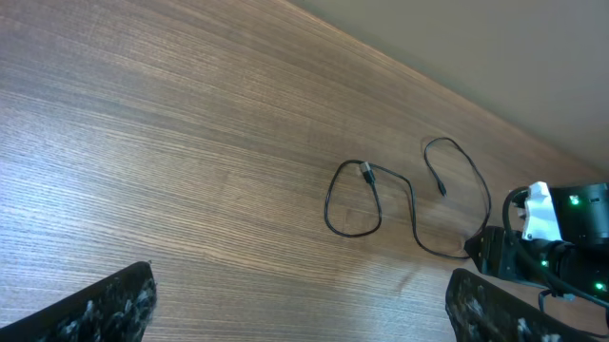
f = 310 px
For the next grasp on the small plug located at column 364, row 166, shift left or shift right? right
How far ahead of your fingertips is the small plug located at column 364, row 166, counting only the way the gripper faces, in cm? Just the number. 33.1
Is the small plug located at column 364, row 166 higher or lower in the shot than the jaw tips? higher
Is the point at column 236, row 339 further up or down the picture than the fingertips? down
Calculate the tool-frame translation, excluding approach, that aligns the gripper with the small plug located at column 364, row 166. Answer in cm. right: 8.6, down: 11.6
